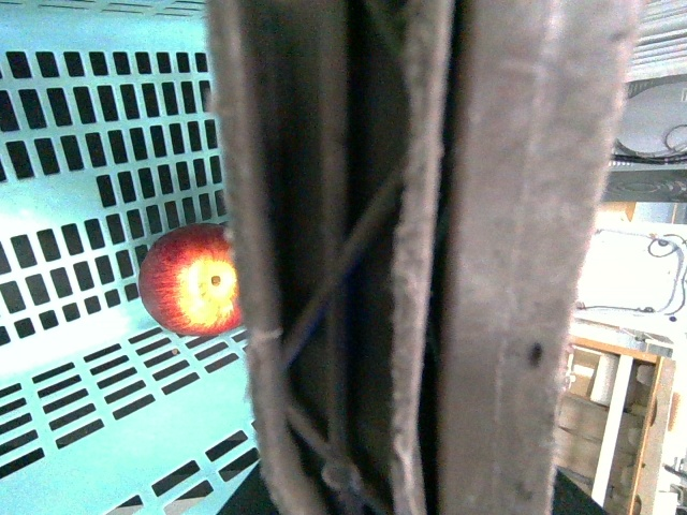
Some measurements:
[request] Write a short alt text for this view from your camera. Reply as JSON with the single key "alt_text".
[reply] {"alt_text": "Close view of a grey gripper part in front of a pale turquoise slotted basket with a red and yellow fruit inside."}
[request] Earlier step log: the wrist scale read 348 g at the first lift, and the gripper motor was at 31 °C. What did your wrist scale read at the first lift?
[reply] The wrist scale read 348 g at the first lift.
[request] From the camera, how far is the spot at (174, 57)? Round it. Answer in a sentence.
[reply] From the lens, the spot at (174, 57) is about 0.27m away.
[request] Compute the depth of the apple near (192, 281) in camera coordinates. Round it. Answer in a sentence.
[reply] The apple near (192, 281) is at a depth of 0.25m.
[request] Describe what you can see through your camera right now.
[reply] A dark grey, bar-like part, probably of the gripper, runs down the middle of the view and is slightly blurry. Behind it to the left is a pale turquoise plastic container with rows of slots, holding a round red and yellow item that looks like an apple. On the right, the background is cluttered with cables, pale surfaces and what looks like a wooden frame.
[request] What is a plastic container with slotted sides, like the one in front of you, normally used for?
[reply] It is normally used for storing, carrying or draining items.
